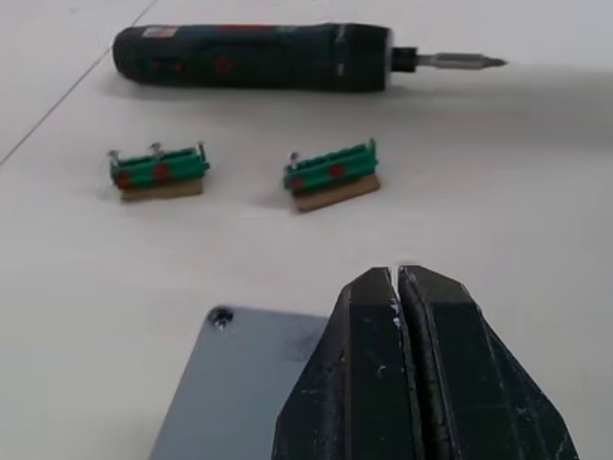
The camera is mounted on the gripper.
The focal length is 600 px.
In this image, the depth of the lid at pixel (211, 438) is roughly 15.3cm.
Measured from the camera, pixel (306, 385) is 7.0cm away.
The front-to-back separation from pixel (199, 394) back to pixel (294, 29) is 17.8cm.
Of pixel (303, 223) and pixel (17, 138), the one with the larger depth is pixel (17, 138).
